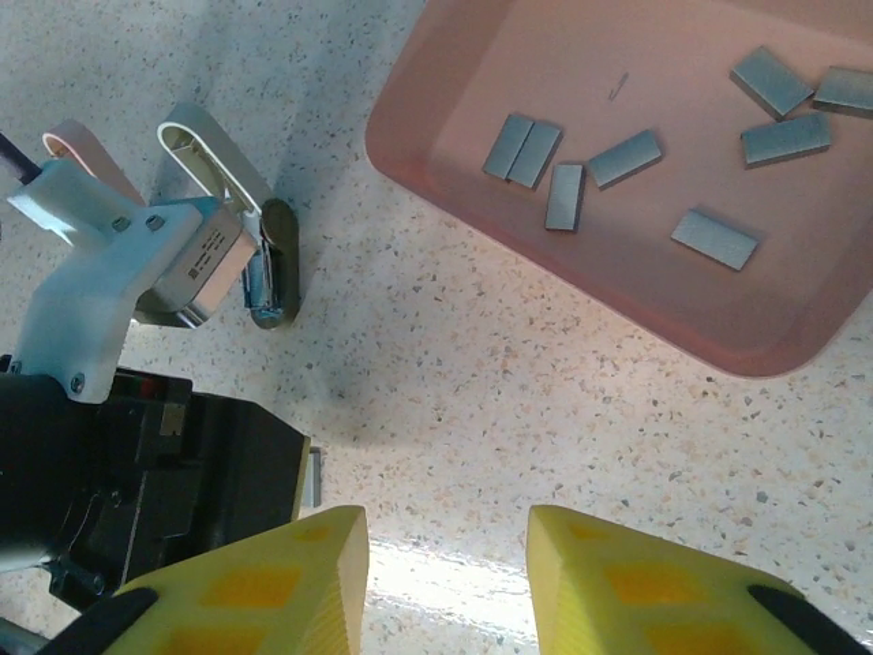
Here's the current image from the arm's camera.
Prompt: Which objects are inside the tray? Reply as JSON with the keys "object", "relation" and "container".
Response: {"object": "grey rectangular blocks", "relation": "in", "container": "pink tray"}

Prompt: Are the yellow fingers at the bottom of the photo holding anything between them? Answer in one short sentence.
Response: No, the yellow fingers are open with nothing between them.

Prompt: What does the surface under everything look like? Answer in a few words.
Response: A pale, speckled, terrazzo-like surface

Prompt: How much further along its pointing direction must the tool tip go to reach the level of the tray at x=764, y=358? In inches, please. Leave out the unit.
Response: 3.7

